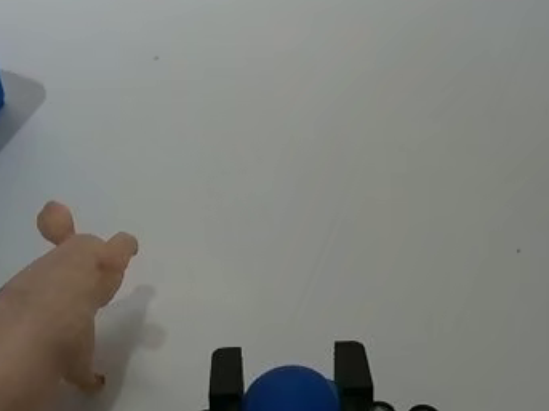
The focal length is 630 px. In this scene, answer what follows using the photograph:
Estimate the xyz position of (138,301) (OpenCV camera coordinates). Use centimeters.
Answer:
(-4.7, 3.3, 21.6)

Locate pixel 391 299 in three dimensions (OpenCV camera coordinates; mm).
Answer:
(41, 33, 221)

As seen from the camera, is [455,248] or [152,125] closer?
[455,248]

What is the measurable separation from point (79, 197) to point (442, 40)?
0.662 ft

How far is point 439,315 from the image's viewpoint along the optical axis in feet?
0.715

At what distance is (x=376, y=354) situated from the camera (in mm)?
206

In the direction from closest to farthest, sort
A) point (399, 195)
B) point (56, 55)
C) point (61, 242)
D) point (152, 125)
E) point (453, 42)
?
point (61, 242) < point (399, 195) < point (152, 125) < point (56, 55) < point (453, 42)

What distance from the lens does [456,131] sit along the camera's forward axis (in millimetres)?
285

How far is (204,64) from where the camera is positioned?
309mm

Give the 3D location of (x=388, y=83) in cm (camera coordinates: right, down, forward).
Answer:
(5.5, -5.9, 30.5)

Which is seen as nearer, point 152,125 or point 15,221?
point 15,221

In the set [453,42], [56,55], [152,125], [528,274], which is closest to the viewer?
[528,274]

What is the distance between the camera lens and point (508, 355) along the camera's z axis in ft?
0.682

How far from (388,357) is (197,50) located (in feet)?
0.610

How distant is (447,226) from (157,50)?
0.549 feet

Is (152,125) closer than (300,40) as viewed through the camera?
Yes

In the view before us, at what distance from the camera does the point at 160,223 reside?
241 mm

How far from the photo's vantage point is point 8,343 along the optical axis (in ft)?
0.491

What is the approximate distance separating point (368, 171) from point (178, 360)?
115 millimetres

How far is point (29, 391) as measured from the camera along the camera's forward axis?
15.0 centimetres

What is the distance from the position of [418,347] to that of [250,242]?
0.072 metres

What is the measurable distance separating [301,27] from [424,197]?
0.418 feet

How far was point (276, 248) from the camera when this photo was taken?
0.772ft
